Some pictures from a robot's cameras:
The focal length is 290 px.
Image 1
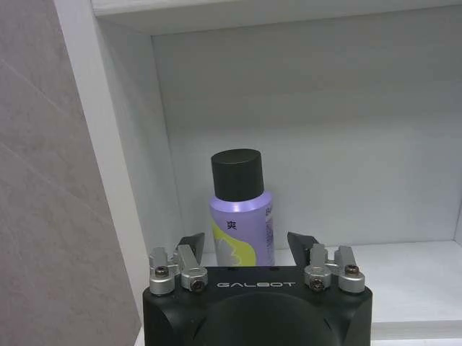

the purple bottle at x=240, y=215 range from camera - 18.4 cm
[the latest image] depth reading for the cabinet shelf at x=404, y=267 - 24.0 cm
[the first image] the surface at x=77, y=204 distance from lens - 29.0 cm
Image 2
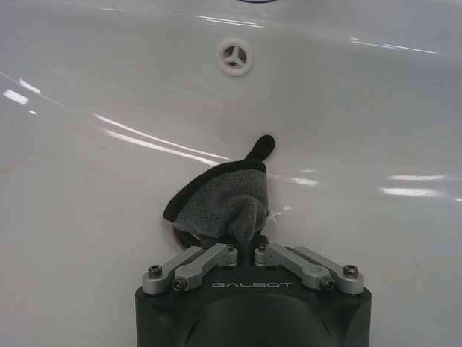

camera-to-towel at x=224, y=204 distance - 19.1 cm
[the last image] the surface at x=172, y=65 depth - 23.7 cm
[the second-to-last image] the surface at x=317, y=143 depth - 25.2 cm
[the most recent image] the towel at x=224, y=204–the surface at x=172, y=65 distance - 12.6 cm
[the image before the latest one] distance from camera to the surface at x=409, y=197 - 26.5 cm
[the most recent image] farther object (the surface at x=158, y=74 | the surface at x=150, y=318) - the surface at x=158, y=74
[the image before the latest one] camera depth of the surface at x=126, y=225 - 17.4 cm
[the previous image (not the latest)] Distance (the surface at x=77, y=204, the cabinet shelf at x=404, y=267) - 31.4 cm
